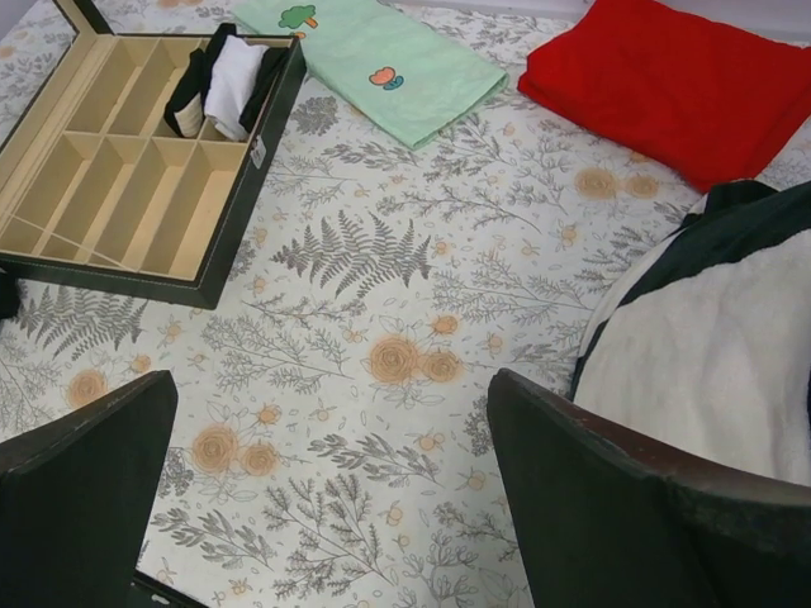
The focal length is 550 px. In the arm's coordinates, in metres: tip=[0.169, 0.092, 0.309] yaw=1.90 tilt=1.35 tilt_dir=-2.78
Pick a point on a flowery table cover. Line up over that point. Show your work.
Flowery table cover: at (431, 260)
Where the gripper would land: (400, 514)
Offset right in the image ≈ 0.042 m
Offset up in the image ≈ 0.227 m
Image right, in the arm's axes = (cos(yaw), sin(yaw)) = (cos(1.90), sin(1.90)) = (-0.323, 0.946)
Image up, in the arm's axes = (-sin(yaw), cos(yaw)) = (-0.946, -0.323)
Move = offset right · image right + offset up · image up = 0.042 · (-0.323, 0.946) + 0.227 · (-0.946, -0.323) = (-0.228, -0.034) m
Target = tip + move = (0.169, 0.092) + (-0.228, -0.034) = (-0.059, 0.058) m
Length of the move = √((-0.228)² + (-0.034)²) = 0.231 m
Lined up before moving (within 0.02 m)? 0.231 ≥ 0.02, so no
